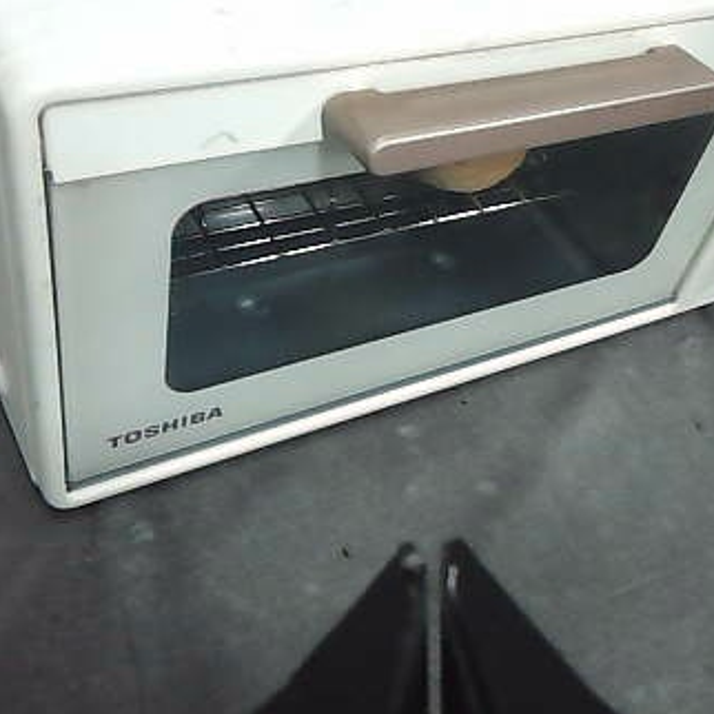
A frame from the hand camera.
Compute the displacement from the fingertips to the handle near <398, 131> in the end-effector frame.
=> Shift 0.4 inches to the left, 1.1 inches up and 5.9 inches forward.
